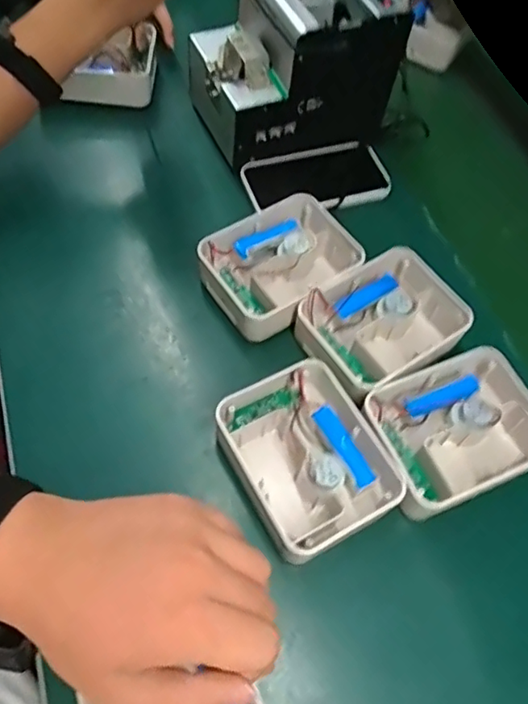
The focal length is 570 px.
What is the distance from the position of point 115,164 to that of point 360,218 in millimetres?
265

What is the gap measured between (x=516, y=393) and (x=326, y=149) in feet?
1.048

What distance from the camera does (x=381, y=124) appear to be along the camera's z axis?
2.031 feet

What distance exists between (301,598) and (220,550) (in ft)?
0.437

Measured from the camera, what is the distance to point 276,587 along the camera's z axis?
1.318 ft

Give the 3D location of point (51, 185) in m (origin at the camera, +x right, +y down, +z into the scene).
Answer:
(-0.213, -0.167, 0.564)

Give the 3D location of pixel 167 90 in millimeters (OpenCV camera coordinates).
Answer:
(-113, -304, 654)

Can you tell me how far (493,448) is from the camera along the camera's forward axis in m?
0.458

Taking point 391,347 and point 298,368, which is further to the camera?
point 391,347

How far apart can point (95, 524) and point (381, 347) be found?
0.986 ft

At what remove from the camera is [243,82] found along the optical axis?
21.54 inches

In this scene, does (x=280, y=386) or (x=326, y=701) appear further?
(x=280, y=386)

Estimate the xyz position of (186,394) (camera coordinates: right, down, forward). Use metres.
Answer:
(-0.065, 0.036, 0.479)

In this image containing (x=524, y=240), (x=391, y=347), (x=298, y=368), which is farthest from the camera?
(x=524, y=240)

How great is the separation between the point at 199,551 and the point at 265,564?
0.184 ft

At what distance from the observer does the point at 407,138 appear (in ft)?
2.075

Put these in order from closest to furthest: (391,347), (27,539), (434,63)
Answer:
(27,539)
(391,347)
(434,63)

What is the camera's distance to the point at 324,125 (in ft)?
1.917

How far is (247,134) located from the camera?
0.563 metres

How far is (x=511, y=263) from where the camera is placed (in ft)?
2.029

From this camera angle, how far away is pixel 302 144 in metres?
0.594

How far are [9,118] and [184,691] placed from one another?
1.512ft

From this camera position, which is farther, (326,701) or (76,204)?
(76,204)
